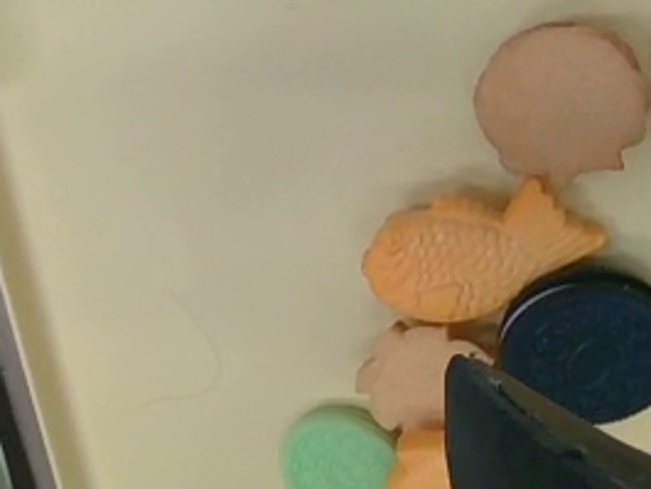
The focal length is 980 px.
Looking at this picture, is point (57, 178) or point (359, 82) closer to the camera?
point (359, 82)

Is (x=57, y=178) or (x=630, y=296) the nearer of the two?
(x=630, y=296)

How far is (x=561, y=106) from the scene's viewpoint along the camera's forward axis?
0.25m

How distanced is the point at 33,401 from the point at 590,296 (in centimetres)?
20.3

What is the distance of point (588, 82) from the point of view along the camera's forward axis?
244mm

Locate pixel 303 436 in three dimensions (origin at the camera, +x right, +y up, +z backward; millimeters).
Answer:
(-8, -64, -323)

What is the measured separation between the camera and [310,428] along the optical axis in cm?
32.1

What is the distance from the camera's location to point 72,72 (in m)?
0.30

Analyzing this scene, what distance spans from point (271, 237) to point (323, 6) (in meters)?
0.07

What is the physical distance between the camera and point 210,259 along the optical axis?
0.32 metres

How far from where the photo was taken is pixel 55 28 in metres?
0.30

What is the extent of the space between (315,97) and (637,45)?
0.09 m

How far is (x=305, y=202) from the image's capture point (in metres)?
0.30

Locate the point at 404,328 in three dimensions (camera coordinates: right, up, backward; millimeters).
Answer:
(22, -25, -293)

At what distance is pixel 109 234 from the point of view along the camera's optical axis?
1.062 ft

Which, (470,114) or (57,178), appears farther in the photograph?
(57,178)

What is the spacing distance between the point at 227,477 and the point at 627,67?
0.20 metres

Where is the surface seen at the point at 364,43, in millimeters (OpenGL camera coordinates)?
(10, 56, -273)

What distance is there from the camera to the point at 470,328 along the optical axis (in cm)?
28.4

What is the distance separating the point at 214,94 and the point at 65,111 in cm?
5.5

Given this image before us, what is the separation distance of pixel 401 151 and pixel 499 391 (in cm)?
16.0
